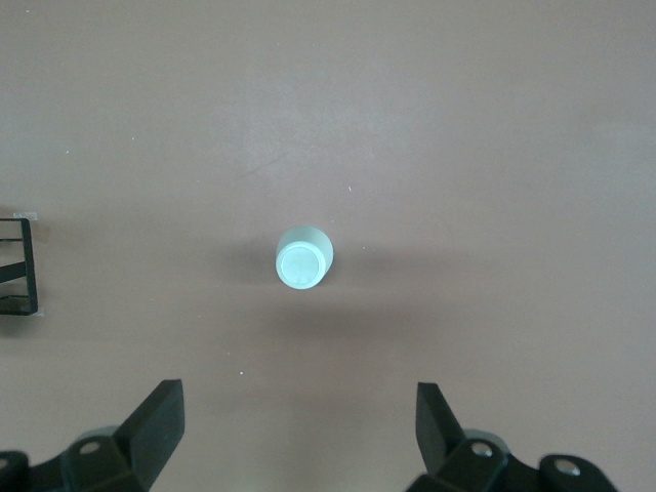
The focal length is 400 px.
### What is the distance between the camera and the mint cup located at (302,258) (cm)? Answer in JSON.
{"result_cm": 44.7}

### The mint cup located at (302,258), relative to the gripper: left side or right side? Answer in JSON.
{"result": "left"}

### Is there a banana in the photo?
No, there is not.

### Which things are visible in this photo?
A pale blue-green cup-like object, part of a black frame, and two dark gripper fingers are visible on or above a plain greyish surface.

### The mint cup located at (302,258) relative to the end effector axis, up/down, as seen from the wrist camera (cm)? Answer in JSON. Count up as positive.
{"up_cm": 1.4}

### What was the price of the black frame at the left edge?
The photo cannot tell.

